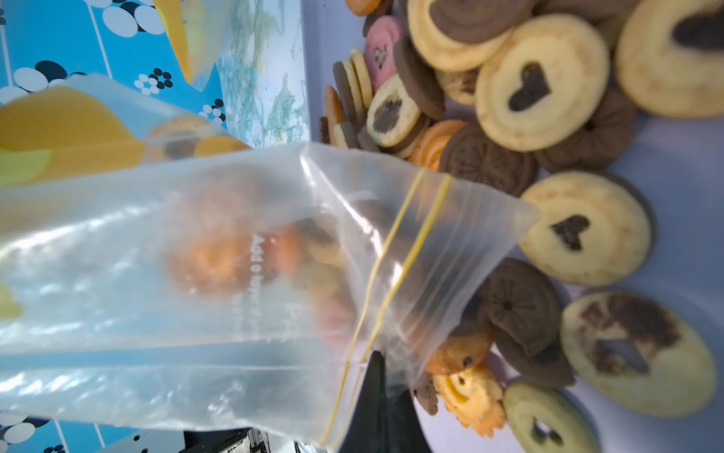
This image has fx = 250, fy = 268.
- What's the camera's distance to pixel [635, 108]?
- Depth: 59 mm.
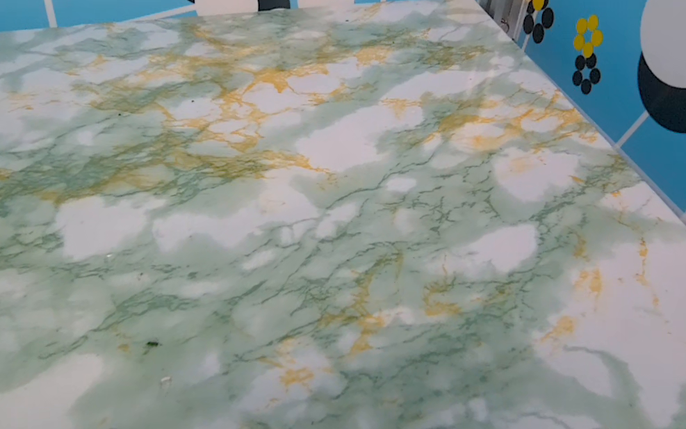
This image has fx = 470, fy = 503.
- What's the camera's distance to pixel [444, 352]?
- Depth: 205 mm.
